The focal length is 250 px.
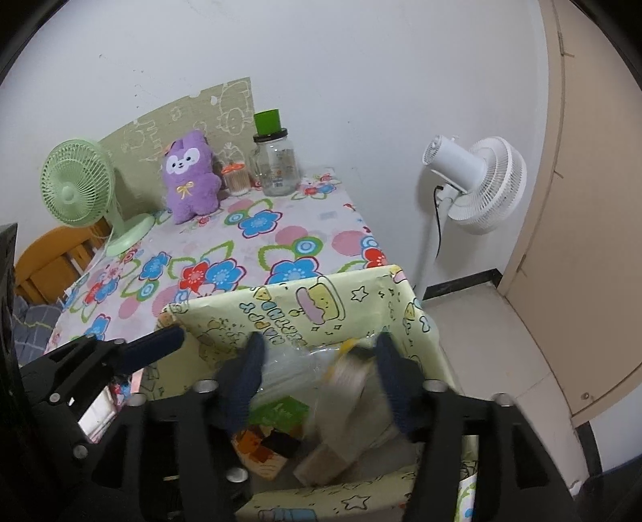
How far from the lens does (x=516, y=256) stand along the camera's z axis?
0.941 m

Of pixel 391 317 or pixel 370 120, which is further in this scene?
pixel 370 120

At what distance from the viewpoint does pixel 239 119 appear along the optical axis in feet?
1.719

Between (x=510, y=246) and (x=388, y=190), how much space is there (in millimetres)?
777

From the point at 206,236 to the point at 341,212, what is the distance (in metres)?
0.261

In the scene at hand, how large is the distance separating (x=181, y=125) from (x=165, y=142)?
0.066 m

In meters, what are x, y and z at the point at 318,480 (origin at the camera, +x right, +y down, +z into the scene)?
(-0.002, 0.150, 0.120)

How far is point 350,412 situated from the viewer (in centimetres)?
12.3

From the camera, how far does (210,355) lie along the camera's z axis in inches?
8.26

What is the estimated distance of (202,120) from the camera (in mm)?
501

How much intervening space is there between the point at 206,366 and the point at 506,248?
1297mm

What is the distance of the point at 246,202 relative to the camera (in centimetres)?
53.2

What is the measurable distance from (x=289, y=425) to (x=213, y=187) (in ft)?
1.671

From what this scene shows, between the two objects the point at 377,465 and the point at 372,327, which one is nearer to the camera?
the point at 377,465

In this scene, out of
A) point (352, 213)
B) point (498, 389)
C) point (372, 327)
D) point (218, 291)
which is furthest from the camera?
point (498, 389)

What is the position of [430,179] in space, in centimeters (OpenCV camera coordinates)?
(35.0, -26.7, 71.5)

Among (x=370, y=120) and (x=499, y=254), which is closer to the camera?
(x=370, y=120)

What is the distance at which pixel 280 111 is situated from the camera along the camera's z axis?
532mm

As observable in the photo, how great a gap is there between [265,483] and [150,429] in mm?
137

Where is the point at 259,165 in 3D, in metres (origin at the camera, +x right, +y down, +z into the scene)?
(-0.130, -0.205, 0.489)

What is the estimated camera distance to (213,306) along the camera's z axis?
0.177m

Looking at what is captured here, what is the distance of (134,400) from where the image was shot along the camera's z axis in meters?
0.058

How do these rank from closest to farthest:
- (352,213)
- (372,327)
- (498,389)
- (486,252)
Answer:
(372,327) → (352,213) → (498,389) → (486,252)
